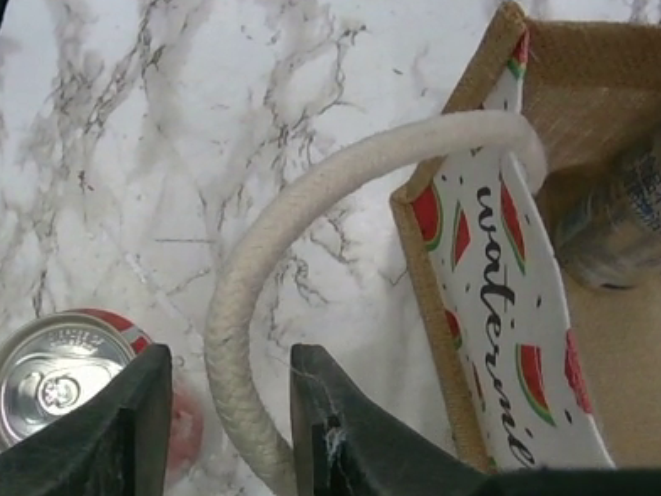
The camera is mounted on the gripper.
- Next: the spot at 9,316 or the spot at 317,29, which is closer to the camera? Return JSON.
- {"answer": "spot at 9,316"}
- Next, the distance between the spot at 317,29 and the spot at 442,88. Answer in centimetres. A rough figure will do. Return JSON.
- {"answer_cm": 8}
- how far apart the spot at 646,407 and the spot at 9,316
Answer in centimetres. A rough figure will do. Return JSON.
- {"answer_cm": 32}
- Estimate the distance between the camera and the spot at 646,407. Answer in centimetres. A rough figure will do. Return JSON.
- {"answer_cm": 33}
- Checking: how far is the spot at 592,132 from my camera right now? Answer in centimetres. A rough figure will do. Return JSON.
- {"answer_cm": 27}
